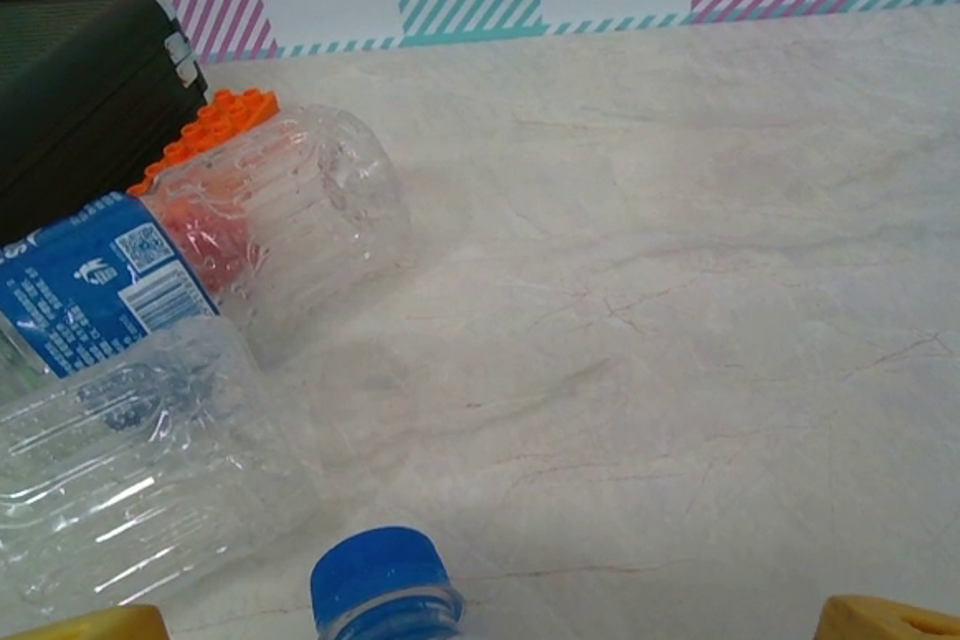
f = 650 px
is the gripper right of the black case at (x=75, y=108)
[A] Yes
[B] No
[A] Yes
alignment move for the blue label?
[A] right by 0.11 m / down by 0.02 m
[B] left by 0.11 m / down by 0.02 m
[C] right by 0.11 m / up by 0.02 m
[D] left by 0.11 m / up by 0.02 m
[D] left by 0.11 m / up by 0.02 m
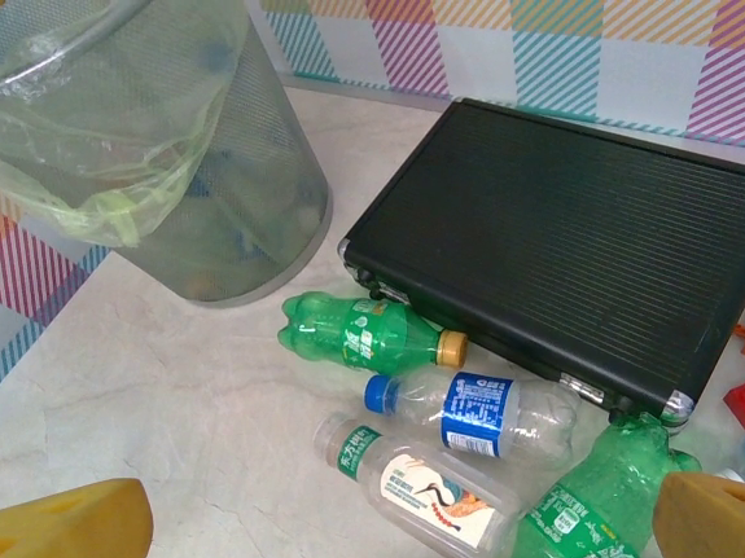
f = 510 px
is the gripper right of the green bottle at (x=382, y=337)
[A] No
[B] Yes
[B] Yes
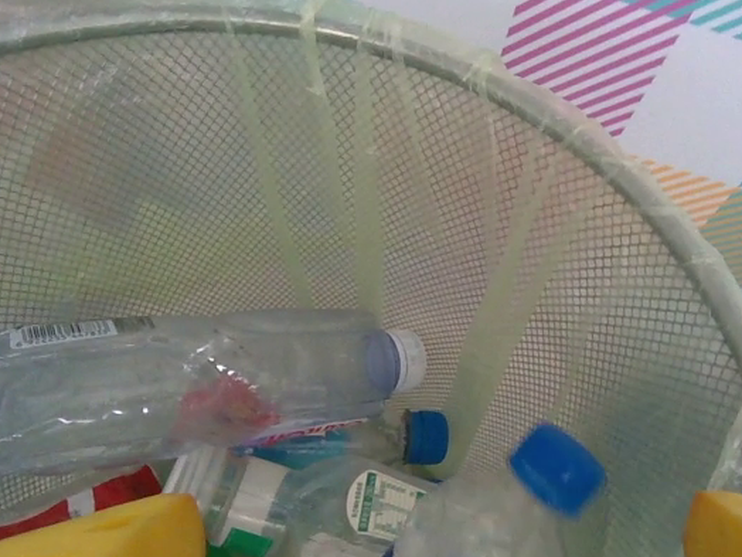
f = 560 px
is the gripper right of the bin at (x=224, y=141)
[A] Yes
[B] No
[A] Yes
